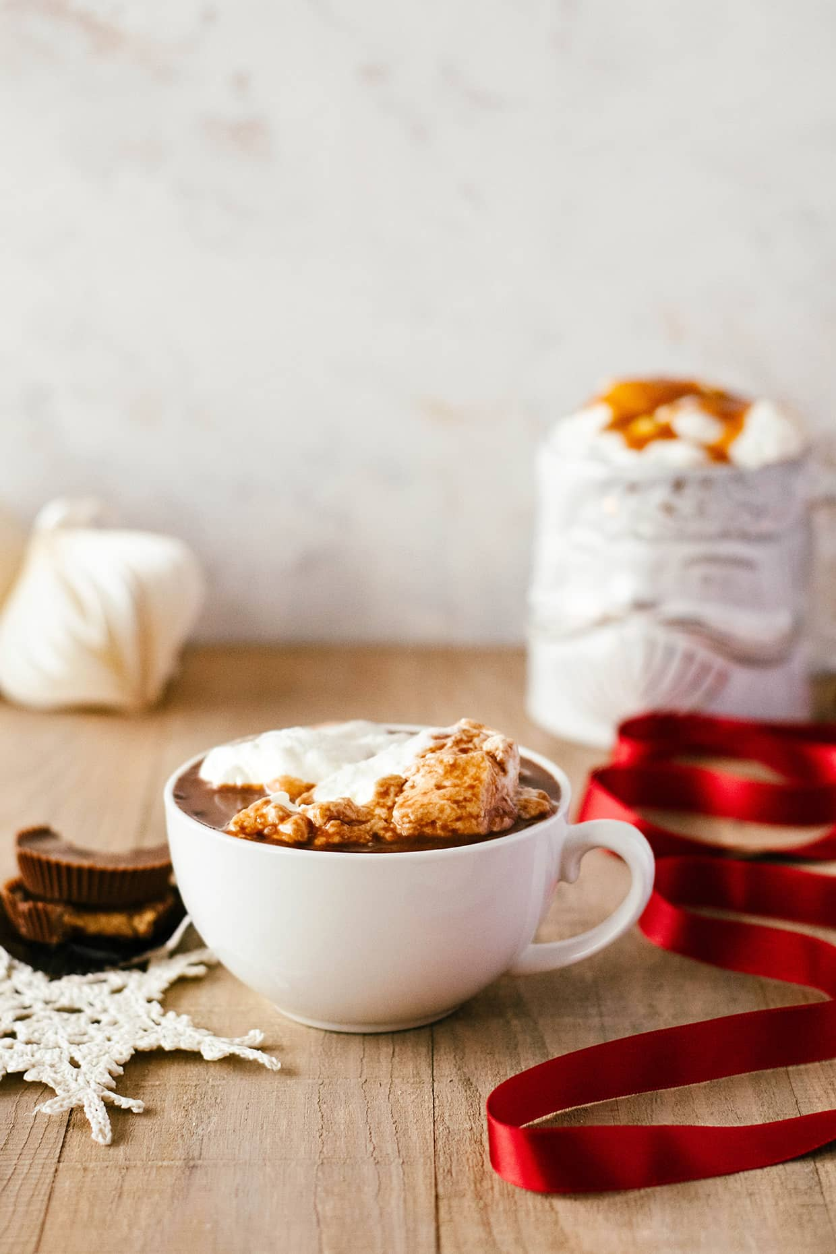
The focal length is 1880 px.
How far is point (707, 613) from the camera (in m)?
0.755
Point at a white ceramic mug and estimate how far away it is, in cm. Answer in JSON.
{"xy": [391, 914], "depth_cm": 49.0}
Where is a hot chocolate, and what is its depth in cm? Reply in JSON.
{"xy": [370, 788], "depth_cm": 50.7}
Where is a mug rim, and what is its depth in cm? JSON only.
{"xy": [400, 854], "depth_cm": 48.4}
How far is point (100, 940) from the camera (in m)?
0.569
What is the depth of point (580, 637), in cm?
77.7
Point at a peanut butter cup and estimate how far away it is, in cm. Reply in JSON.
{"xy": [90, 872], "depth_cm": 56.3}
